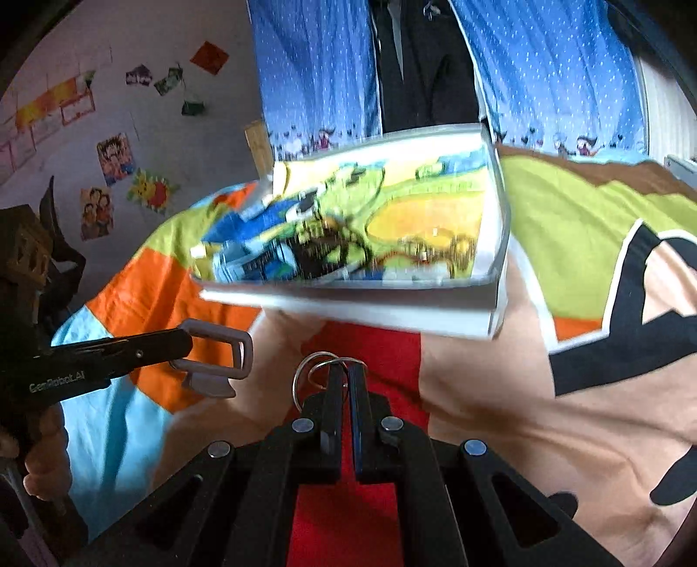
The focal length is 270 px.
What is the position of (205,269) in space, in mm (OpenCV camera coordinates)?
(-188, -47, 328)

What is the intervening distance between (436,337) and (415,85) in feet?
3.207

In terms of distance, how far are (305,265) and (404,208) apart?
0.114m

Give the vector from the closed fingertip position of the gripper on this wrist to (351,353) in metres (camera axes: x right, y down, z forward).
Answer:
(0.005, 0.002, 0.078)

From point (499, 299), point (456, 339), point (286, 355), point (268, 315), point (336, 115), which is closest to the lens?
point (499, 299)

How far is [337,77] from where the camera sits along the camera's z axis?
2.564ft

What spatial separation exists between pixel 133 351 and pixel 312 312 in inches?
6.21

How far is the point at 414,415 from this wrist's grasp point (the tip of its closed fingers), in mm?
60

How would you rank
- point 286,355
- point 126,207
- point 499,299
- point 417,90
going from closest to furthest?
point 499,299 < point 286,355 < point 417,90 < point 126,207

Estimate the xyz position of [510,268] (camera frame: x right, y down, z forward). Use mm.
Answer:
(142, -30, 196)

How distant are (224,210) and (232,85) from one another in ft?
7.432

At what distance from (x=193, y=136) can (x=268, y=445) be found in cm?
243.3

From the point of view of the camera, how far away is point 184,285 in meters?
0.350

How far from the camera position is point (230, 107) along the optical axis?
5.832 feet

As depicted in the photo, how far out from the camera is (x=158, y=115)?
130.0 cm

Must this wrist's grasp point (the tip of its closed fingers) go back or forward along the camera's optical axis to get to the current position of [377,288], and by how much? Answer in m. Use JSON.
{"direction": "forward", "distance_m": 0.042}

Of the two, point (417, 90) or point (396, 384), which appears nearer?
point (396, 384)

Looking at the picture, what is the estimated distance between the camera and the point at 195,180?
1.797 m

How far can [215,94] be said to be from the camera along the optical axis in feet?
5.274

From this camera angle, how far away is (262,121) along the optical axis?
1.279 m

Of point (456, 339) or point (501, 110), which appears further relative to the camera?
point (501, 110)

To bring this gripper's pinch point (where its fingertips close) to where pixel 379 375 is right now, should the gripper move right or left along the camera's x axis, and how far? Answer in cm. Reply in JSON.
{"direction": "right", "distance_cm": 2.4}

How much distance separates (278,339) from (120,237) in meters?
2.024

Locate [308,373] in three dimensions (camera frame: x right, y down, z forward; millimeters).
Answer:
(-29, 56, 209)

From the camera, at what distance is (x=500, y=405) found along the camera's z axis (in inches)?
5.56

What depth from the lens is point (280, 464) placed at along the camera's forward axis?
0.060 metres

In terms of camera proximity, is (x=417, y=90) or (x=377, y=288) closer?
(x=377, y=288)
